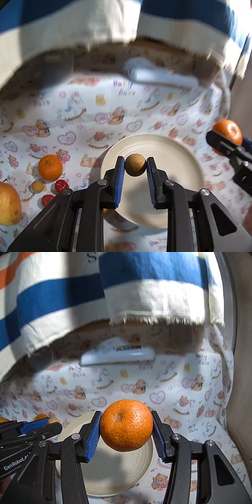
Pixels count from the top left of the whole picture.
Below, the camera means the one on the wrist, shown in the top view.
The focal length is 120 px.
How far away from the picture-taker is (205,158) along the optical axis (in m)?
0.288

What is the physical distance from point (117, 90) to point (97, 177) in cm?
15.7

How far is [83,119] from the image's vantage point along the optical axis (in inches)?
7.26

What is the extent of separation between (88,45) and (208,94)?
0.315 meters

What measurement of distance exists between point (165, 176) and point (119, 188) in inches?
1.43

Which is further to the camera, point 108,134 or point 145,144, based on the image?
point 145,144

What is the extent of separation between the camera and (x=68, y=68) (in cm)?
15.6

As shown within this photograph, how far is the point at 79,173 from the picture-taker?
201 millimetres

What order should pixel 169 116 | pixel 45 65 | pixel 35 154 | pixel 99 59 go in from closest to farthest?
pixel 45 65 → pixel 35 154 → pixel 99 59 → pixel 169 116

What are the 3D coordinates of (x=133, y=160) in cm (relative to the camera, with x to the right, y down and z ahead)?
(0.7, 3.4, 11.3)

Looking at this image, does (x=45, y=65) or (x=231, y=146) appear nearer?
(x=231, y=146)

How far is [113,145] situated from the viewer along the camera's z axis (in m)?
0.227

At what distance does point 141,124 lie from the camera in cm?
24.5

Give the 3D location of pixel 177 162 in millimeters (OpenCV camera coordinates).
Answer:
(112, 79, 233)

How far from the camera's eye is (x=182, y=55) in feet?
0.991

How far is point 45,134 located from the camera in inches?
6.67

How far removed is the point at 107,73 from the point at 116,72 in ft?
0.062
